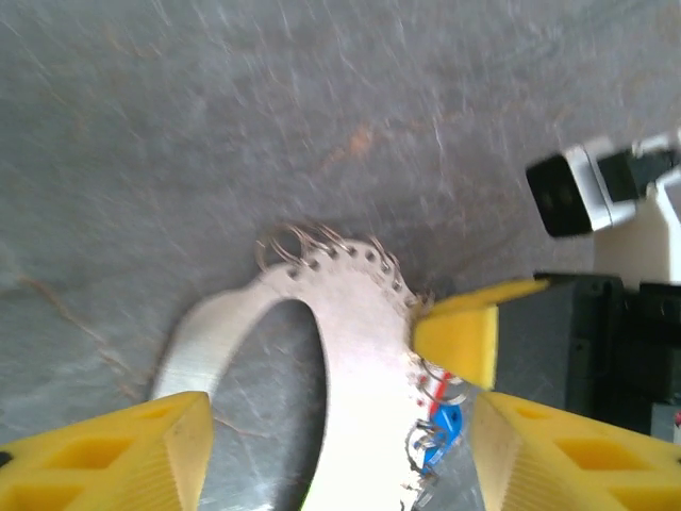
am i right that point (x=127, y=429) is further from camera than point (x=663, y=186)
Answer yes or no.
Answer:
no
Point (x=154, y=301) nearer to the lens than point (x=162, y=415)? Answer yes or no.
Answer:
no
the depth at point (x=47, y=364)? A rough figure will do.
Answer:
13 cm
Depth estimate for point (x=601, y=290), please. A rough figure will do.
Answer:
18 cm
